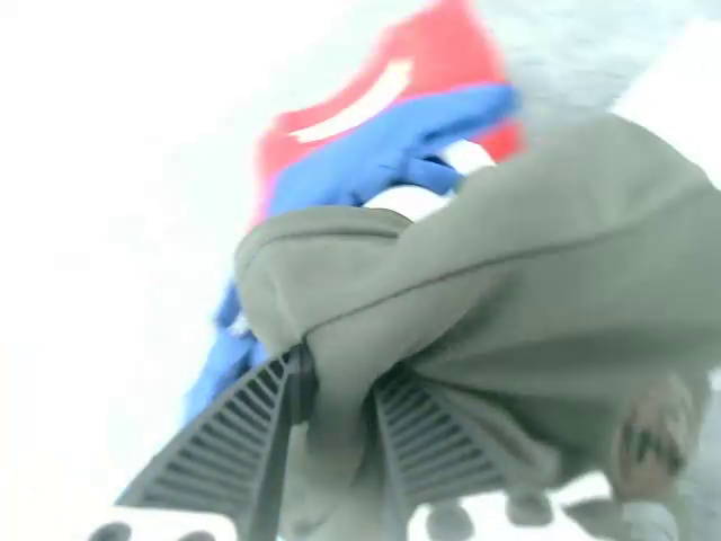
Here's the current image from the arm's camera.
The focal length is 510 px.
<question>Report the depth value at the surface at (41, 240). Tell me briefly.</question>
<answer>The surface at (41, 240) has a depth from the camera of 48.2 centimeters.</answer>
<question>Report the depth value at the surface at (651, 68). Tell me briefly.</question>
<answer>The surface at (651, 68) has a depth from the camera of 31.9 centimeters.</answer>
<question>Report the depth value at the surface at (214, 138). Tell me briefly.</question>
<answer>The surface at (214, 138) has a depth from the camera of 43.3 centimeters.</answer>
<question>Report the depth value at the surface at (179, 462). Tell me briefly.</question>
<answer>The surface at (179, 462) has a depth from the camera of 8.8 centimeters.</answer>
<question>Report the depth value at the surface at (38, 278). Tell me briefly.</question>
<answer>The surface at (38, 278) has a depth from the camera of 47.4 centimeters.</answer>
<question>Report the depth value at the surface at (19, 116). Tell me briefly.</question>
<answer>The surface at (19, 116) has a depth from the camera of 53.5 centimeters.</answer>
